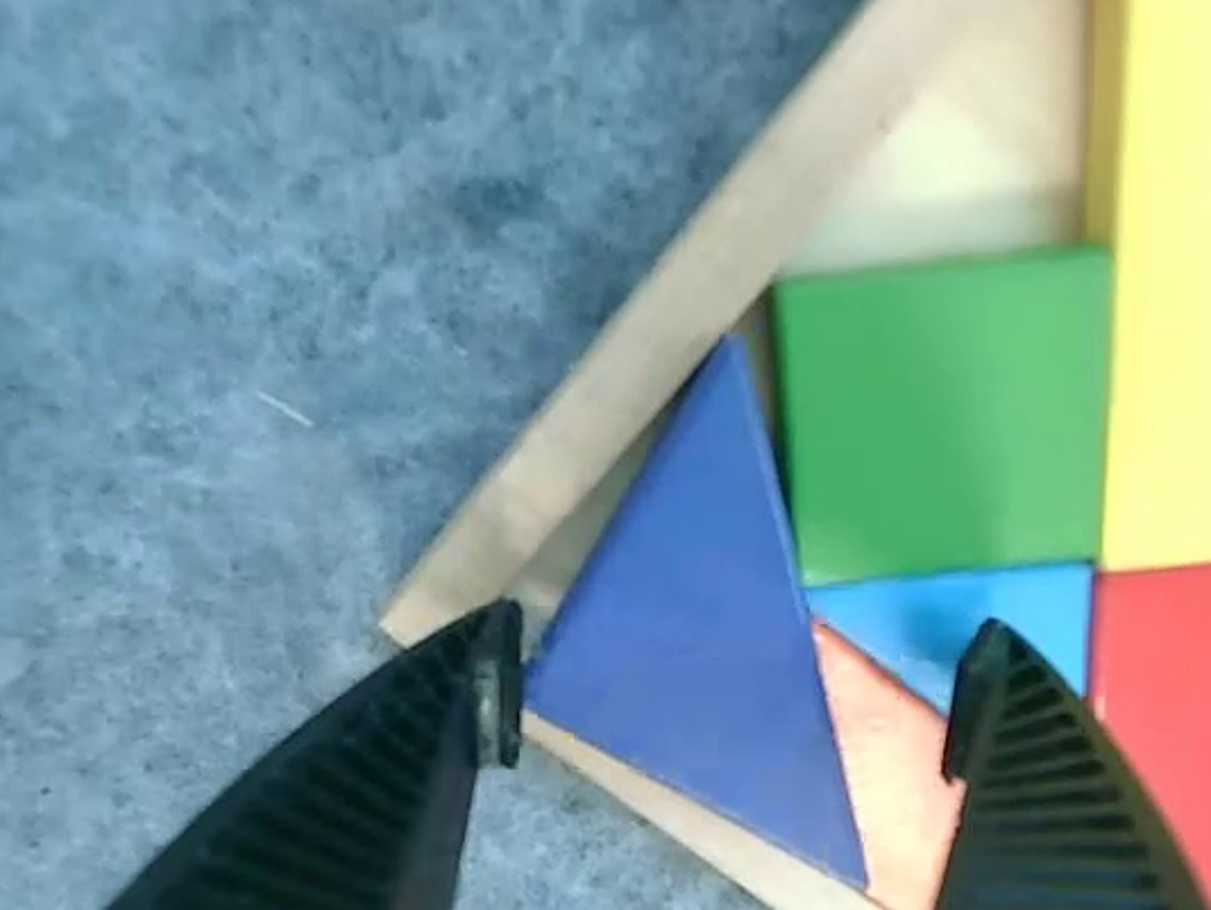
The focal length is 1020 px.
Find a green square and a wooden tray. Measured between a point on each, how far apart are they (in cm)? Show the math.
Green square: pixel (937, 409), depth: about 11.3 cm
Wooden tray: pixel (738, 216), depth: about 10.9 cm
Difference in the image plane: about 3.0 cm
Depth difference = 11.3 - 10.9 = 0.4 cm
Straight-line distance = sqrt(difference in the image plane^2 + depth difference^2) = sqrt(3.0^2 + 0.4^2) = 3.0 cm
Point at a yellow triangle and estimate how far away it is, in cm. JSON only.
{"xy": [1198, 239], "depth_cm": 10.7}
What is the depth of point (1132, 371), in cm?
11.1
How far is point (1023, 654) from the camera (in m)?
0.110
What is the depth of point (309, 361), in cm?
12.3
